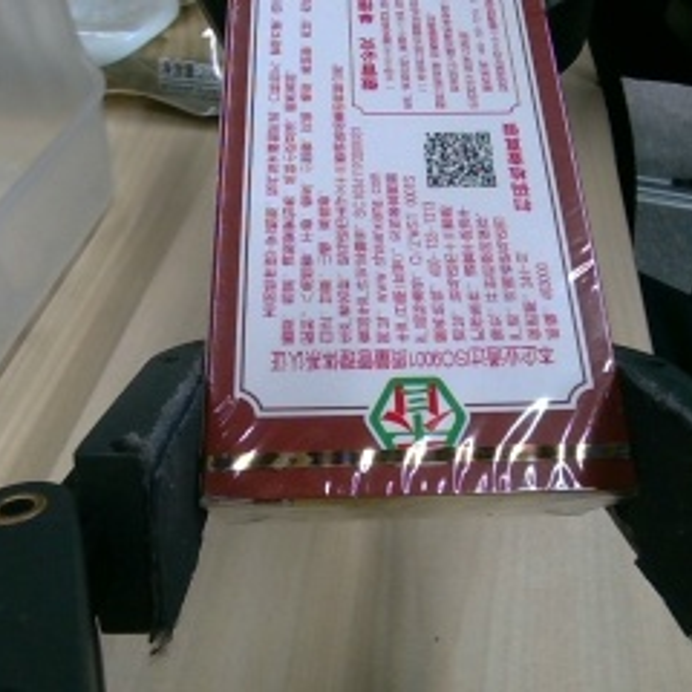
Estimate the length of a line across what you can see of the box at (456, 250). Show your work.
Actual span ~ 5.7 cm
Edge pixels: (214, 250), (592, 250)
Span in the image = 592 - 214 = 378 px
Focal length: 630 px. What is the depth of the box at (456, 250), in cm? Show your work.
Depth = focal length * actual span / span in the image = 630 * 5.7 / 378 = 9.5 cm
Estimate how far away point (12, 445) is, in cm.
18.5
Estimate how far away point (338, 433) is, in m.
0.085
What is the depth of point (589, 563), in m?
0.174
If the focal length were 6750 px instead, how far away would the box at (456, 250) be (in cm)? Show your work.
Depth = focal length * actual span / span in the image = 6750 * 5.7 / 378 = 101.8 cm
